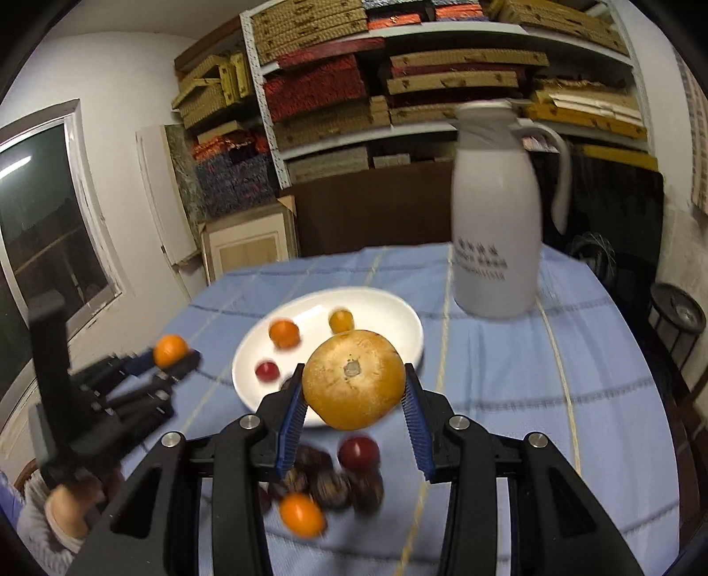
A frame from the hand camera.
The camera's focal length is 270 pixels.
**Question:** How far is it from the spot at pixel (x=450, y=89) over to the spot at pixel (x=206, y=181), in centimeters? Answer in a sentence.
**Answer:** The distance from the spot at pixel (x=450, y=89) to the spot at pixel (x=206, y=181) is 139.4cm.

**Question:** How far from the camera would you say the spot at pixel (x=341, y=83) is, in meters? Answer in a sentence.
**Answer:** Measured from the camera, the spot at pixel (x=341, y=83) is 0.808m away.

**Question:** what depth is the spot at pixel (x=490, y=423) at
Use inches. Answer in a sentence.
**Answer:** The spot at pixel (x=490, y=423) sits 9.2in from the camera.

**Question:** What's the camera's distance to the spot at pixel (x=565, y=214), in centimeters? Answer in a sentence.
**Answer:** The camera is separated from the spot at pixel (x=565, y=214) by 25.0cm.

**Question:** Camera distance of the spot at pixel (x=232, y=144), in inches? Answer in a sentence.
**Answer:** In camera coordinates, the spot at pixel (x=232, y=144) has a depth of 50.6in.

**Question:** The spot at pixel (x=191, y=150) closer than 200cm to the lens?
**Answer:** yes

